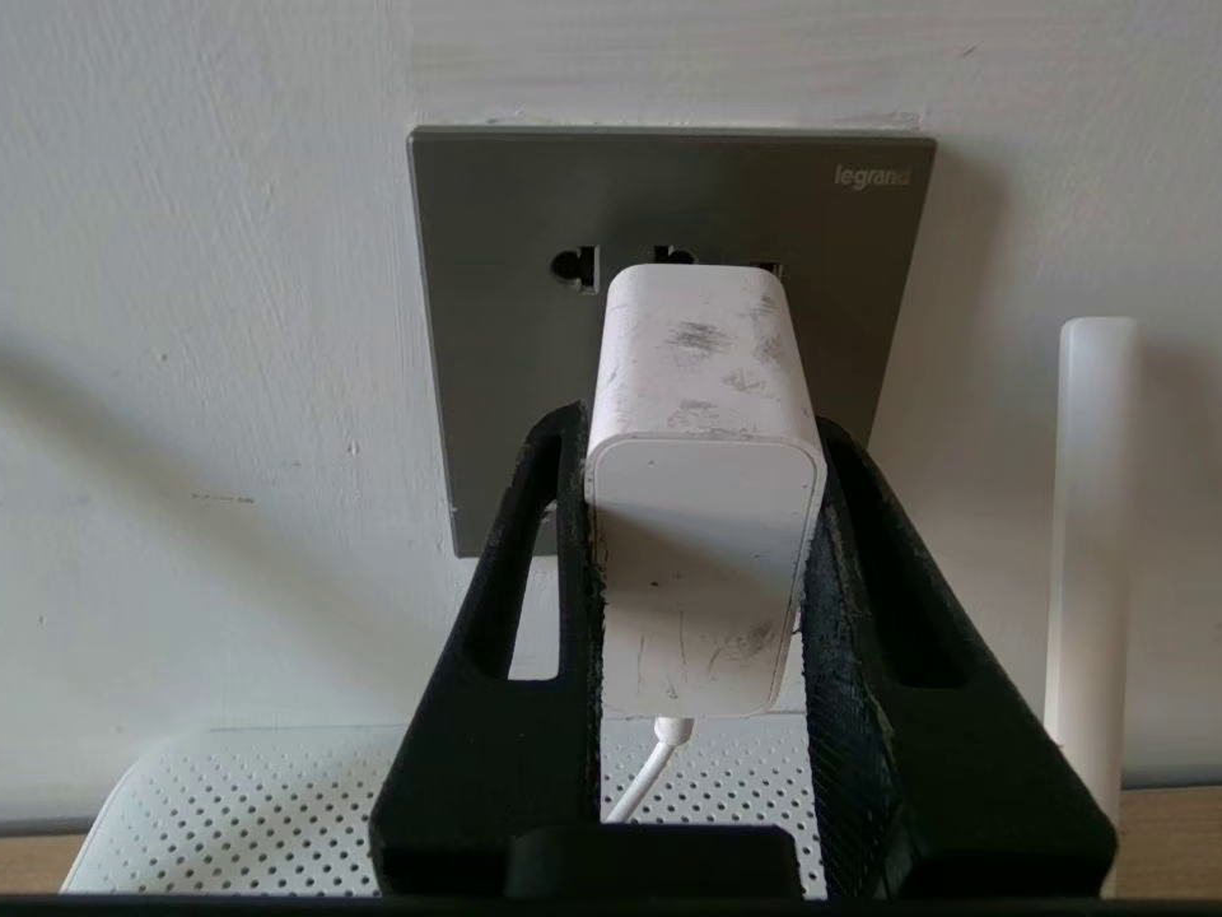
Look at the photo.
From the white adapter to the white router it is 6.0 inches.
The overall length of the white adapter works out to 2.8 inches.
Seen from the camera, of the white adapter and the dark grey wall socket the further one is the dark grey wall socket.
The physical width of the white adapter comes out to 1.1 inches.
